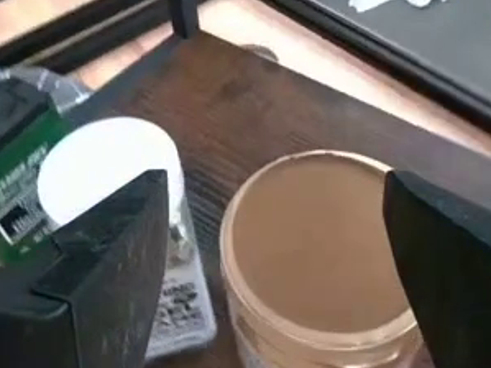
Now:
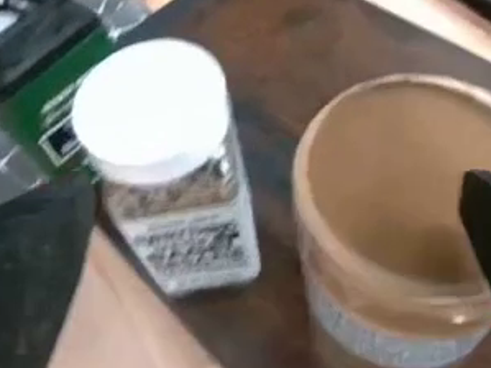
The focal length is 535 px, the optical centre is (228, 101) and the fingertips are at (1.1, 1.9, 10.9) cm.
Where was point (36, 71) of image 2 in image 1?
out of view
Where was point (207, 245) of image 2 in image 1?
[167, 309]
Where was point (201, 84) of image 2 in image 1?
[157, 155]
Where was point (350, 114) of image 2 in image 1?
[271, 185]
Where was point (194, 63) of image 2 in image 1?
[149, 137]
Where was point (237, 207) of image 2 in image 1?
[194, 271]
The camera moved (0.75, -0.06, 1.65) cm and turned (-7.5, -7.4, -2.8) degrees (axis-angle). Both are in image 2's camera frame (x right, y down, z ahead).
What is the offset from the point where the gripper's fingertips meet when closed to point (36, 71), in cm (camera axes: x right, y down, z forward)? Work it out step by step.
Match in image 1: out of view, so can't triangulate
Depth: about 21.3 cm
Right of the camera = (x - centre x) * depth / focal length = (36 - 228) * 21.3 / 535 = -7.6 cm
Down from the camera = (y - centre y) * depth / focal length = (71 - 101) * 21.3 / 535 = -1.2 cm
From the fingertips = (right, down, depth) - fingertips = (-7.6, -1.2, 21.3) - (1.1, 1.9, 10.9) = (-8.7, -3.1, 10.4) cm
Is that point where the fingertips would close? no
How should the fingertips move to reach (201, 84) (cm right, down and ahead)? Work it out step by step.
Match in image 1: (157, 155)
Lens distortion: small
Without the rotation = (157, 155) rotated by (7.5, 7.4, 2.8) degrees = (226, 83)
Shift in x = 226 - 201 = 25 px
Pixels from centre = 226 - 228 = -2 px
Depth = (focal length * move right - pixels from centre * move ahead) / shift = (535 * 0.75 - (-2) * 1.65) / 25 = (401.25 - (-3.3)) / 25 = 404.55 / 25 = 16.2 cm
Right of the camera = (x - centre x) * depth / focal length = (201 - 228) * 16.2 / 535 = -0.8 cm
Down from the camera = (y - centre y) * depth / focal length = (84 - 101) * 16.2 / 535 = -0.5 cm
From the fingertips = (right, down, depth) - fingertips = (-0.8, -0.5, 16.2) - (1.1, 1.9, 10.9) = (-1.9, -2.4, 5.3) cm
Is that point where the fingertips would close? no
